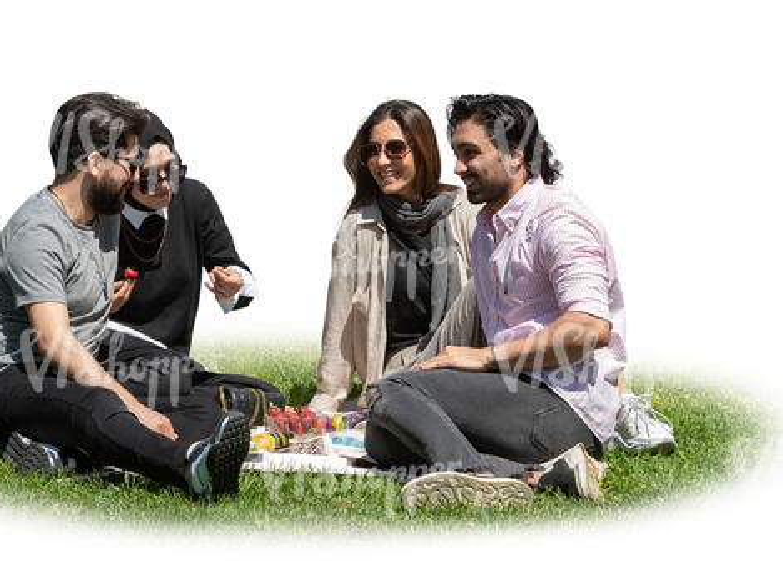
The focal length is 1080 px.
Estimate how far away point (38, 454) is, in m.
5.19
